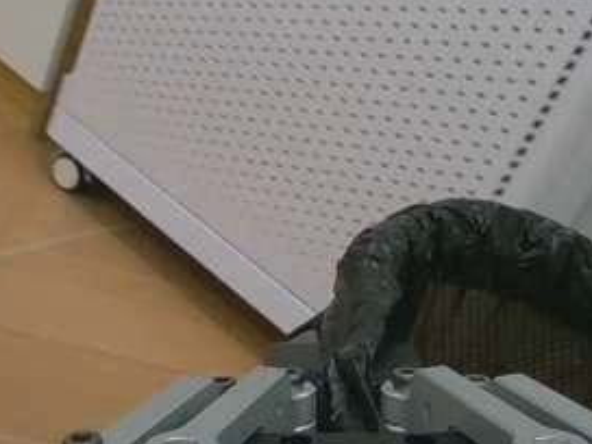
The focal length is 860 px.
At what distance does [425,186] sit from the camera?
0.78 m

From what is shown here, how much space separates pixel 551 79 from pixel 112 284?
0.52 m

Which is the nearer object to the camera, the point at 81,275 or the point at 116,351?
the point at 116,351

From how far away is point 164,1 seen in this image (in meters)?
0.93

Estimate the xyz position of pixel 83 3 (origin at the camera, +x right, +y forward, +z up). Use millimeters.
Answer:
(-263, 1046, 271)

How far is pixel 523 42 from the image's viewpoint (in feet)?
2.33

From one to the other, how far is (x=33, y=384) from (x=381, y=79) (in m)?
0.42

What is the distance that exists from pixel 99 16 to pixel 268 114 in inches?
10.51

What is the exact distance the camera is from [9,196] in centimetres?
101.8

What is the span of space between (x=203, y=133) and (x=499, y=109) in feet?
1.09

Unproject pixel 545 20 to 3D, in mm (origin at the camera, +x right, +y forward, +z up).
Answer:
(206, 697, 166)

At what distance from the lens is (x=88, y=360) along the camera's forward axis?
2.739 ft

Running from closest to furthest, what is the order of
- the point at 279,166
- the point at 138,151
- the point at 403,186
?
the point at 403,186 < the point at 279,166 < the point at 138,151

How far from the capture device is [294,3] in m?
0.83

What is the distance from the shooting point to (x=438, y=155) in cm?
77.2

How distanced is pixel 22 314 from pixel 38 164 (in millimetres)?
307

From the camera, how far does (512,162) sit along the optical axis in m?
0.74

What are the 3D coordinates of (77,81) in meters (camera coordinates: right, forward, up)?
(-0.263, 1.021, 0.169)

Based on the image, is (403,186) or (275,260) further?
(275,260)

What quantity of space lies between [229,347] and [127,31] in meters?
0.37

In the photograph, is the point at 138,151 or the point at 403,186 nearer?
the point at 403,186

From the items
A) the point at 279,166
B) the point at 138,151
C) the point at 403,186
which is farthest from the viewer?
the point at 138,151

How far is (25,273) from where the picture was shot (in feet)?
2.99
